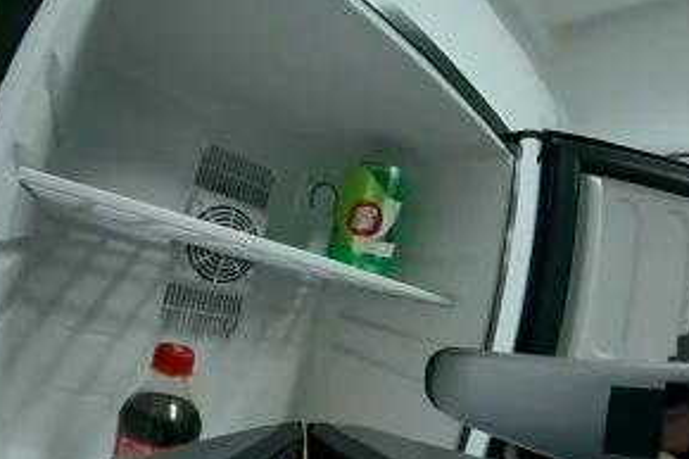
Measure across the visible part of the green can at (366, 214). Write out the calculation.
True size ≈ 5.5 cm
Endpoints: (339, 209), (397, 221)
Size in the image = √((397 − 339)² + (221 − 209)²) = 59 px
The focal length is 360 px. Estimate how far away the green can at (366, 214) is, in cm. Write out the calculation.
Distance = focal length × true size ÷ size in the image = 360 × 5.5 ÷ 59 = 33.6 cm
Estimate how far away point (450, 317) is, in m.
0.34
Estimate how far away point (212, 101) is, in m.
0.34
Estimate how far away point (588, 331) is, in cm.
26.6
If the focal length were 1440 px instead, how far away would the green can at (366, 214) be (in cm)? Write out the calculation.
Distance = focal length × true size ÷ size in the image = 1440 × 5.5 ÷ 59 = 134.2 cm
